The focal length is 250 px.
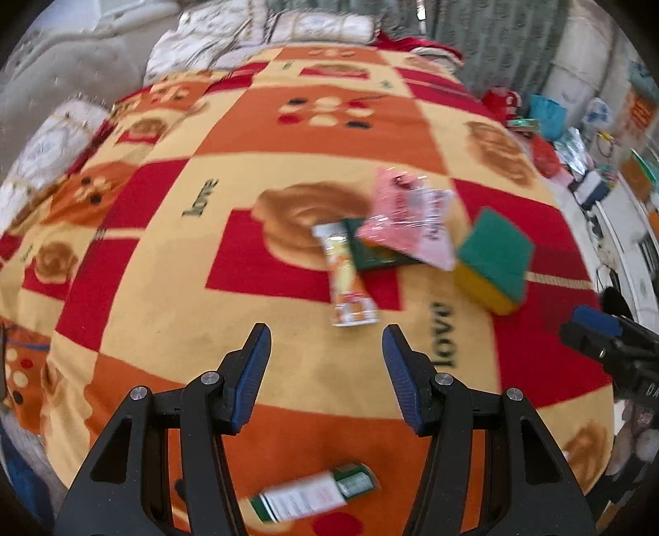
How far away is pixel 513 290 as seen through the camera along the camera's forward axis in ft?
0.508

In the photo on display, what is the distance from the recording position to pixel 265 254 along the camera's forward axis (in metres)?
0.209

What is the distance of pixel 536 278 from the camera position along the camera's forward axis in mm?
204

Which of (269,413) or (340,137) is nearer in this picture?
(269,413)

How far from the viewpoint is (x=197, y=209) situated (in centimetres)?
23.4

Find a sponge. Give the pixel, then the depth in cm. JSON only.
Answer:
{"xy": [494, 260], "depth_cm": 17.1}

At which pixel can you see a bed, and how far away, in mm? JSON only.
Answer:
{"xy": [172, 255], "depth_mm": 206}

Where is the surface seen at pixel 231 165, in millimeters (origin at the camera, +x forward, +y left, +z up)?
(269, 112, 123)

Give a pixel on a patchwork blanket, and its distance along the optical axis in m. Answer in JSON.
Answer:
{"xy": [288, 136], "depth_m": 0.300}

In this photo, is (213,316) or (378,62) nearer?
(213,316)

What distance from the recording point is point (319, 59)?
0.527m

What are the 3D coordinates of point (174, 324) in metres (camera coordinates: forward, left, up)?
(0.175, 0.122, -0.044)

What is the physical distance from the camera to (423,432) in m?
0.063

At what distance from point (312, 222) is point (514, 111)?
229.7 centimetres

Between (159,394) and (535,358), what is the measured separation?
0.269m

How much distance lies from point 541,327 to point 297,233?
254 millimetres

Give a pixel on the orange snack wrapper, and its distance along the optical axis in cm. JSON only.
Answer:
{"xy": [349, 280], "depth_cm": 18.1}

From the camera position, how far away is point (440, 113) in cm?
37.1

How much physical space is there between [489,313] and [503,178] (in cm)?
22.7

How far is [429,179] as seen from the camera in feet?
0.870
